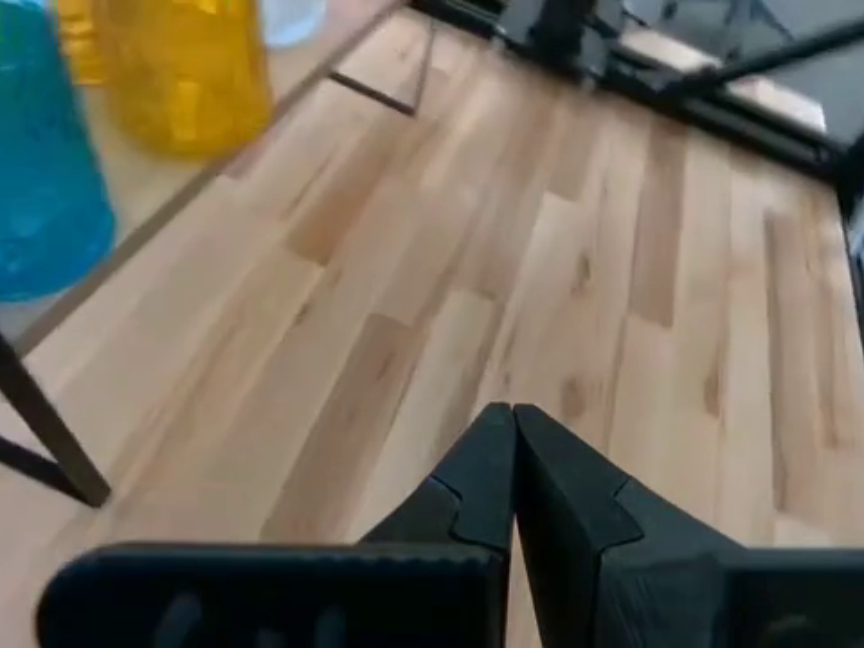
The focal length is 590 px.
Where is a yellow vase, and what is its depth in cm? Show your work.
Location: (182, 47)
Edge pixels: (108, 78), (267, 78)
Size in pixels = 267 − 108 = 159 px
Physical size ≈ 6.3 cm
Distance = focal length × physical size / size in pixels = 590 × 6.3 / 159 = 23.4 cm
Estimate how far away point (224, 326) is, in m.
0.371
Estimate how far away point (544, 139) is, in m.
0.571
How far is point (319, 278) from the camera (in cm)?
41.1
